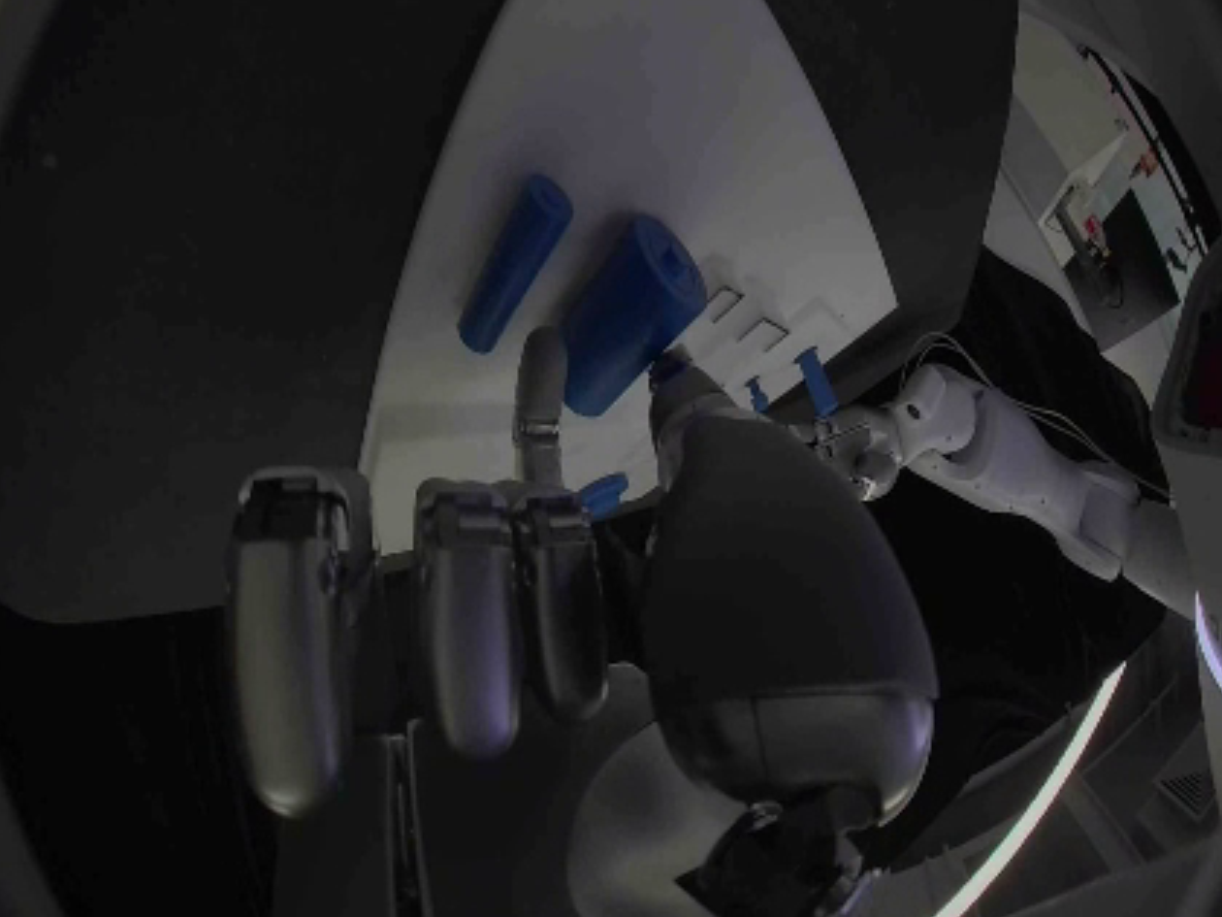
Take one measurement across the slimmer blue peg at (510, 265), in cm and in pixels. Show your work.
Real size ≈ 4.7 cm
Edges: (466, 344), (557, 185)
Size in the image = √((557 − 466)² + (344 − 185)²) = 183 px
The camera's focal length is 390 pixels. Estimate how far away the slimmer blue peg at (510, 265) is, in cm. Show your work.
Depth = focal length × real size / size in the image = 390 × 4.7 / 183 = 10.0 cm
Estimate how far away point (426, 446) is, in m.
0.174
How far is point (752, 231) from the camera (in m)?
0.138
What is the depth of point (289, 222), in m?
0.071
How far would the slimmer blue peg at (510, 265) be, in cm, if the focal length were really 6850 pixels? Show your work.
Depth = focal length × real size / size in the image = 6850 × 4.7 / 183 = 175.9 cm
